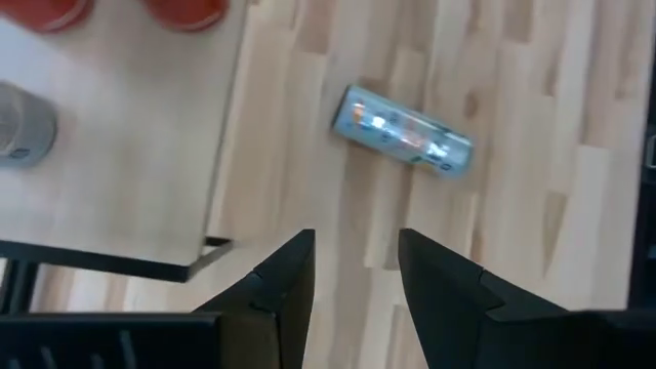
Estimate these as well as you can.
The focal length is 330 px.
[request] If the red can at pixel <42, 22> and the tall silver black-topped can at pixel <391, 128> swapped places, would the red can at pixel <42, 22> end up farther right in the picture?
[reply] Yes
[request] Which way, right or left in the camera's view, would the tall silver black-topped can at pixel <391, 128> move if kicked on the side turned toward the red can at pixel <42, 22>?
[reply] Right
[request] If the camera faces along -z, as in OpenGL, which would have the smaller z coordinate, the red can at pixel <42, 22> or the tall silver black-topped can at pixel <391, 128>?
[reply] The tall silver black-topped can
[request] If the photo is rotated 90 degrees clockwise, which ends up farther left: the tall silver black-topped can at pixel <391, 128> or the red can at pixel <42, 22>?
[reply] The tall silver black-topped can
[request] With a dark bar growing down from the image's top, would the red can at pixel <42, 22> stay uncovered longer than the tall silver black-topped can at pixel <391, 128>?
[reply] No
